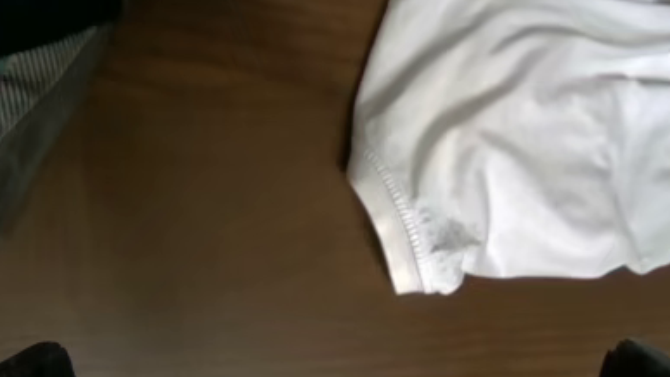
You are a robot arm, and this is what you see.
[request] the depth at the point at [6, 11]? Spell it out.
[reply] Nineteen centimetres.
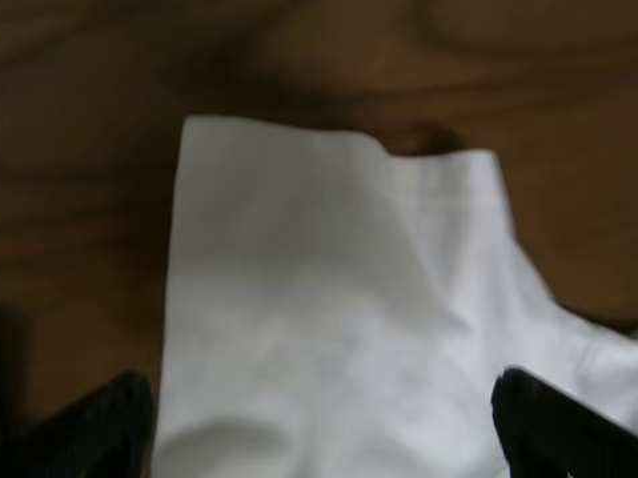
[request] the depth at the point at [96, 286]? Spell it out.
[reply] Sixteen centimetres.
